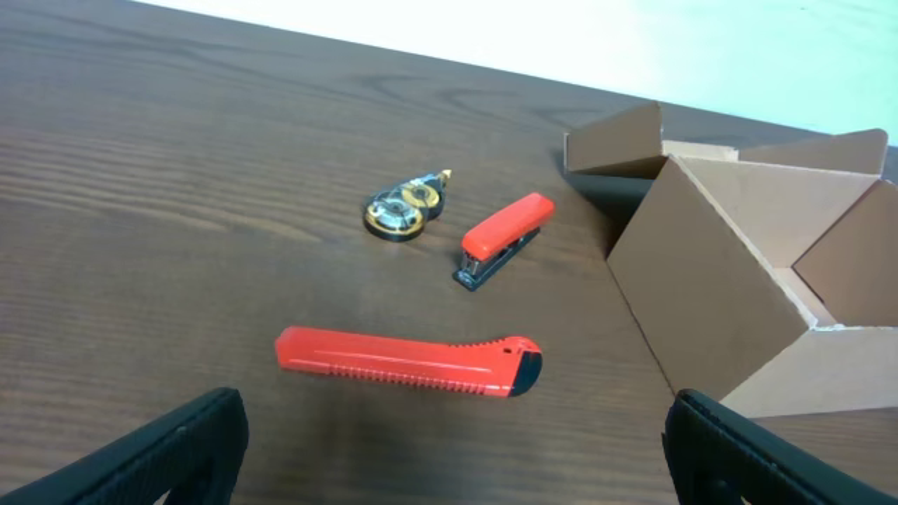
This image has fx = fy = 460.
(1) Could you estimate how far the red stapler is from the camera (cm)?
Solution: about 29.4 centimeters
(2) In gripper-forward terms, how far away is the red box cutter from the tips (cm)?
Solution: about 12.5 centimeters
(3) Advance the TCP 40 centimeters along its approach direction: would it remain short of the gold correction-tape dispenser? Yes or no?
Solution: no
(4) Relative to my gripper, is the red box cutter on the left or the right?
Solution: left
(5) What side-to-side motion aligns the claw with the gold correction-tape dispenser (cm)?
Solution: 3.3 centimeters left
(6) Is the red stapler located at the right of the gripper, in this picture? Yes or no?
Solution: yes
